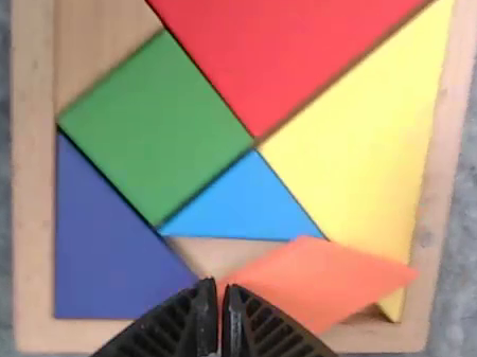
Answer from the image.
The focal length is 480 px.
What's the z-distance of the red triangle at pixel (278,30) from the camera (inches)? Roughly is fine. 5 in
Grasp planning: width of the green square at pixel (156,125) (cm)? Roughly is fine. 3 cm
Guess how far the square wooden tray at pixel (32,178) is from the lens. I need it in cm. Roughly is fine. 12 cm
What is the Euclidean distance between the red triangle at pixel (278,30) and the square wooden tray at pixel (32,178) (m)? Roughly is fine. 0.07 m
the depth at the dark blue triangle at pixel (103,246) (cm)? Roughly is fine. 13 cm
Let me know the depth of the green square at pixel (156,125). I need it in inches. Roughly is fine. 5 in
